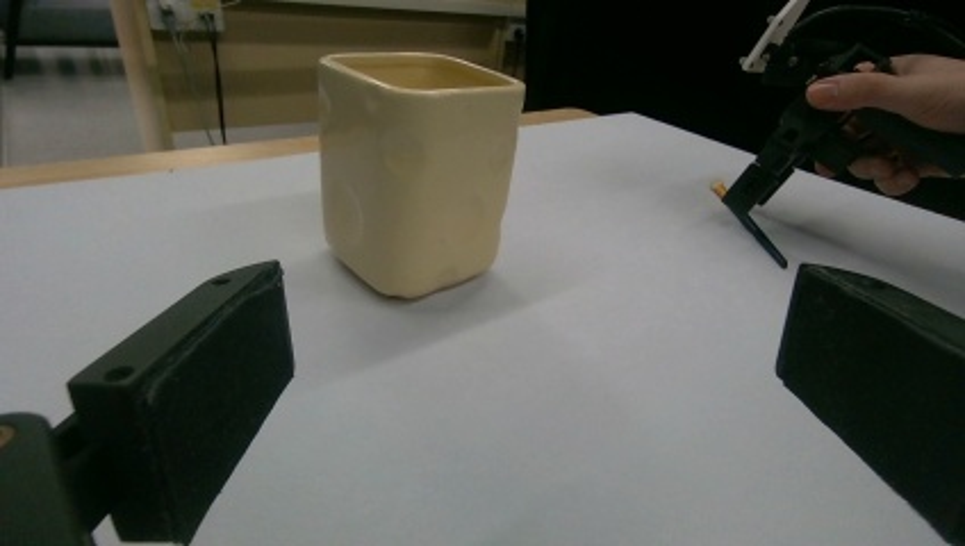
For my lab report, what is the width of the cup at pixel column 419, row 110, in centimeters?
Looks like 9.9 cm.
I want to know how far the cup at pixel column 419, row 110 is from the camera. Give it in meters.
Roughly 0.207 m.
